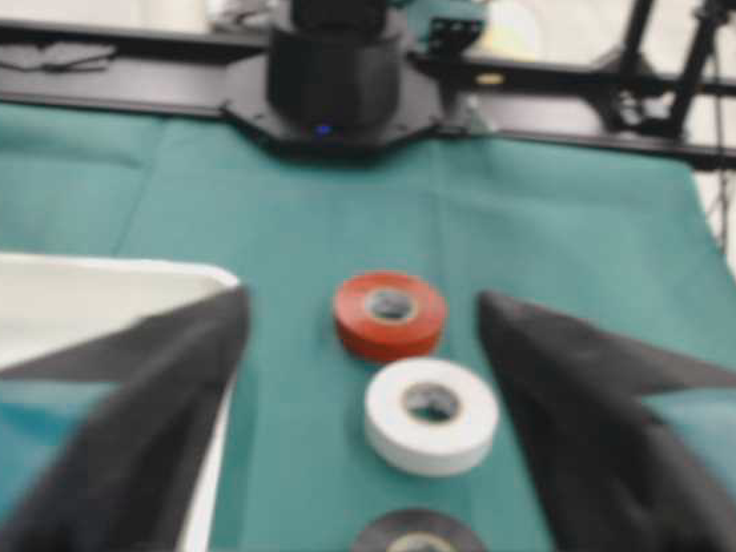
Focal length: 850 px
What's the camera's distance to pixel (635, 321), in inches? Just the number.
23.6
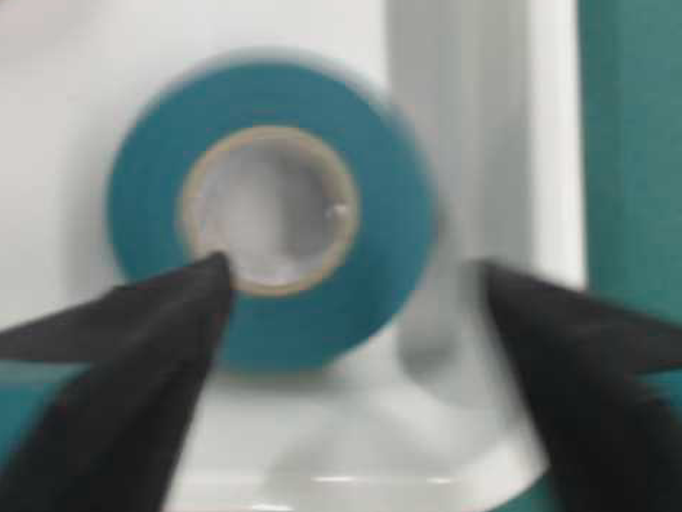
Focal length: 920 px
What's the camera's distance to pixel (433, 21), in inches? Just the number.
8.5
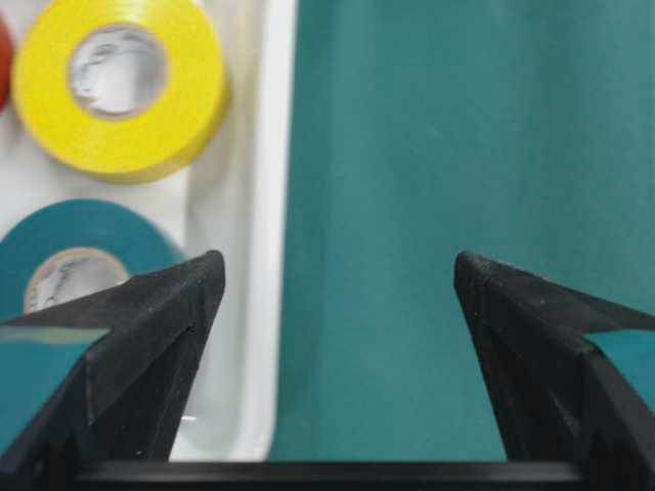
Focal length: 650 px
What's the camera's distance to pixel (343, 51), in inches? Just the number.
9.9
